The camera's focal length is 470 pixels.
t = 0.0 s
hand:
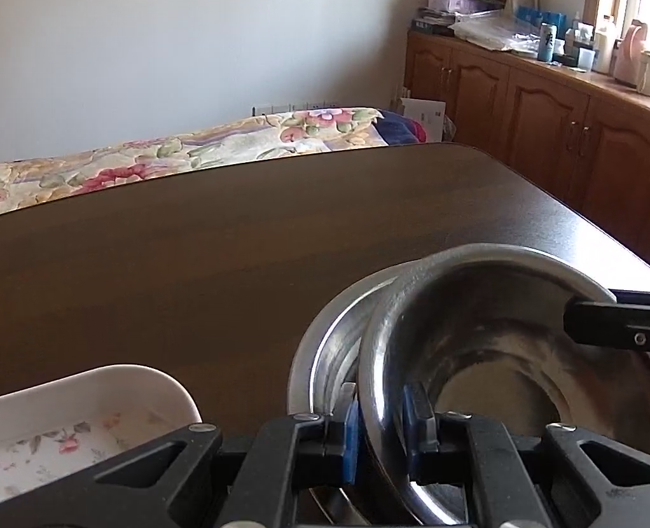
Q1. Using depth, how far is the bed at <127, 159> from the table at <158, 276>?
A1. 101.6 cm

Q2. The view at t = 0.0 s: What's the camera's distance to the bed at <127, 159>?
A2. 118.1 cm

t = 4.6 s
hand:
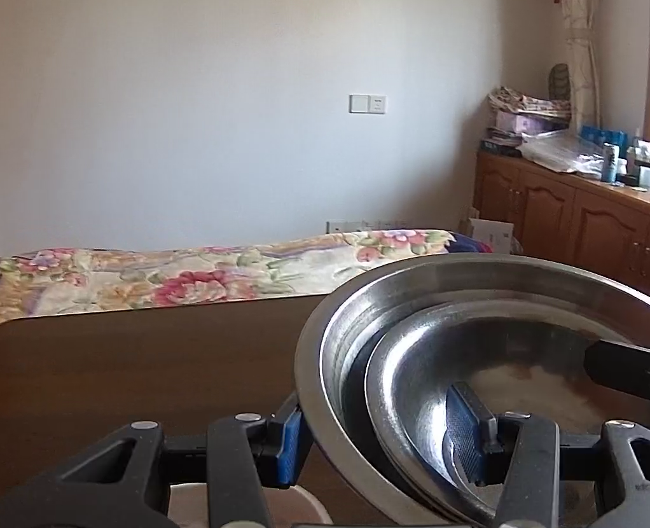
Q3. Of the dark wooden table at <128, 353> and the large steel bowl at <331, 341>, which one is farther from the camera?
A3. The dark wooden table

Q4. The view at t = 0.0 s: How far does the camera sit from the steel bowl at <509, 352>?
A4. 19.0 cm

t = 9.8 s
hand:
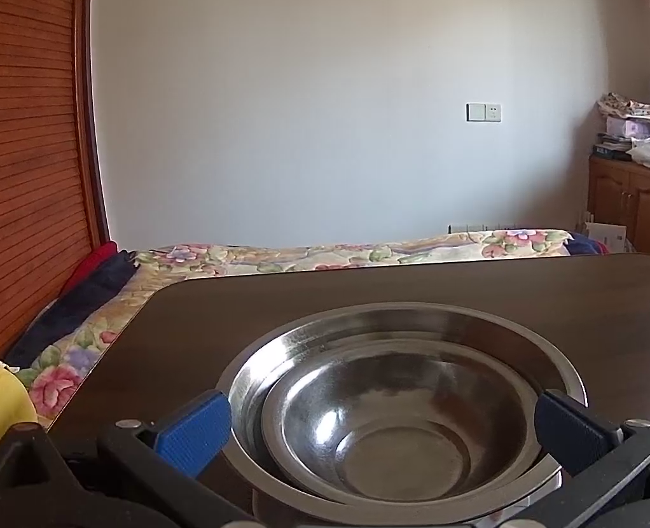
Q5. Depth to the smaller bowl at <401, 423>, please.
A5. 24.8 cm

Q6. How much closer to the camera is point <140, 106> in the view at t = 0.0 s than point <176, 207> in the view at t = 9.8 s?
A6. 37.9 cm

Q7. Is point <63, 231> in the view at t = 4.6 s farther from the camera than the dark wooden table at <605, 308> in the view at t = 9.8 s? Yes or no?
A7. Yes

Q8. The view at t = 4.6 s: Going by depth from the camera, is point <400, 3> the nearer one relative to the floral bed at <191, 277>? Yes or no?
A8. No

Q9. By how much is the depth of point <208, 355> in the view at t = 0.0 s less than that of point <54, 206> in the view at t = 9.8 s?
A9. 82.6 cm

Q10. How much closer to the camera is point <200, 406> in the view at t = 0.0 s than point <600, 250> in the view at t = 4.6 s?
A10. 121.5 cm

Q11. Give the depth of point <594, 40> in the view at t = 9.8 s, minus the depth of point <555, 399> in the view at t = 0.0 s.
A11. 170.7 cm

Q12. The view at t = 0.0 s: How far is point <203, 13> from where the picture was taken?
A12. 173.6 cm

